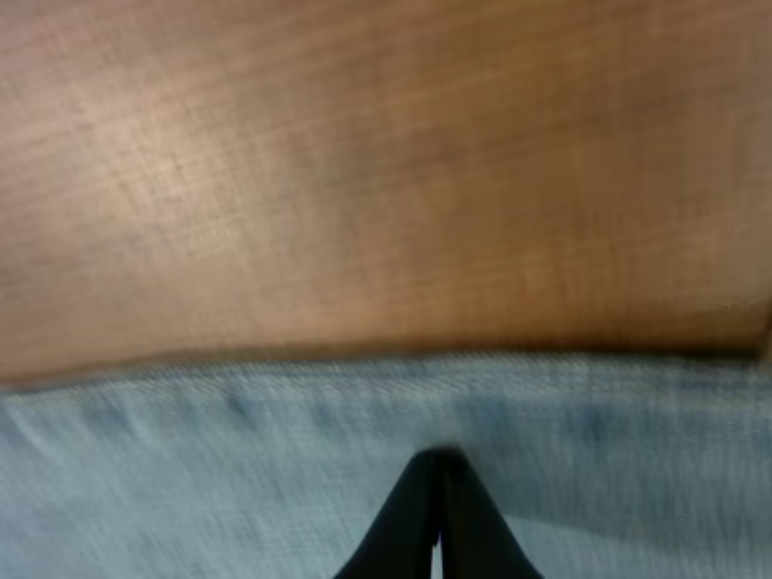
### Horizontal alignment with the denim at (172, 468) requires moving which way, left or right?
Left for the denim at (172, 468).

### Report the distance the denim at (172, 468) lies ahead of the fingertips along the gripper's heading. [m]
Something like 0.010 m.

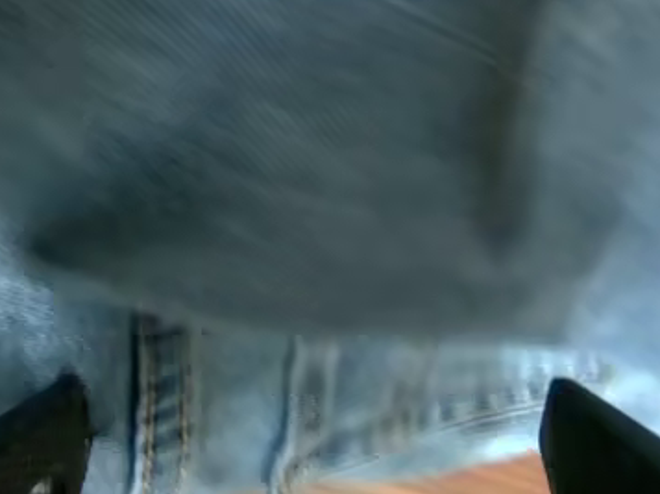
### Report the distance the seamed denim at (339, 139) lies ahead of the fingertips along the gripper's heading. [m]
Something like 0.031 m.

